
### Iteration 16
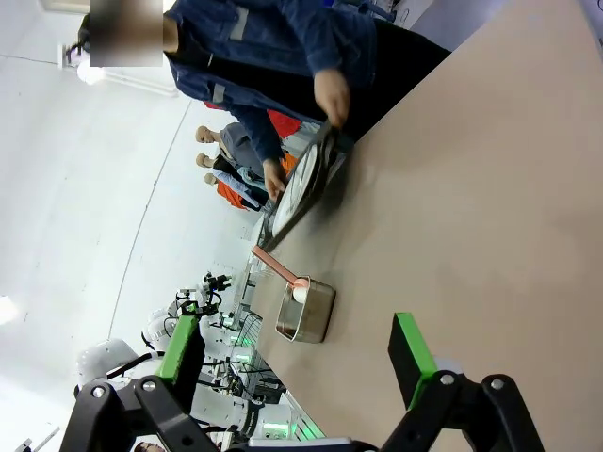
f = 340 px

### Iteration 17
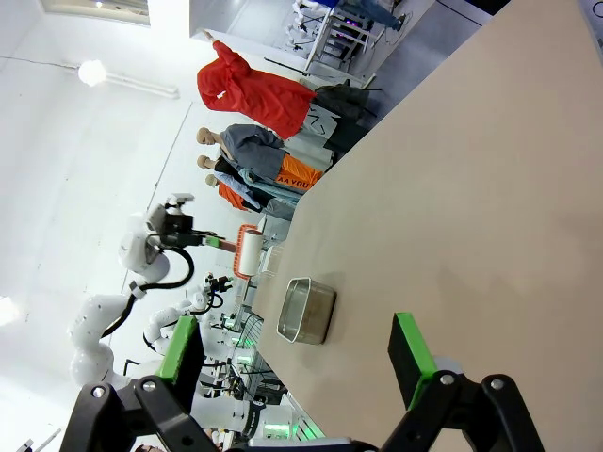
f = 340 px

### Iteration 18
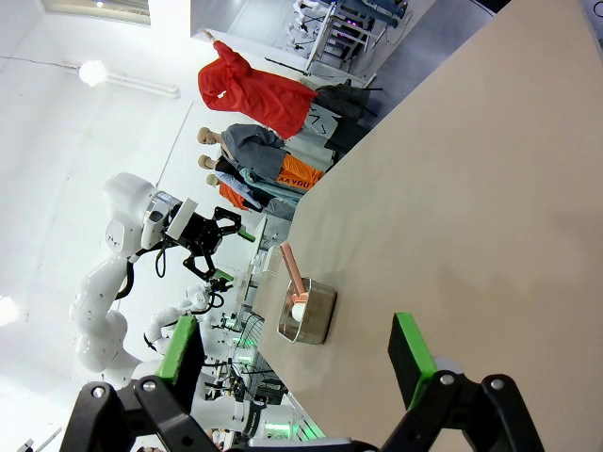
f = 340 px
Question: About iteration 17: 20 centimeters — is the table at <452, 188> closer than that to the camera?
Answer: No.

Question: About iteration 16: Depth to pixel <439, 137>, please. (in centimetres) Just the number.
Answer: 43.3

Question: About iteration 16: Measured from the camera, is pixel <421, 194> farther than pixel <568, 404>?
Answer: Yes.

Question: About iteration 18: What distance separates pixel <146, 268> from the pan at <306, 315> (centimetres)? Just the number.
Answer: 369.0

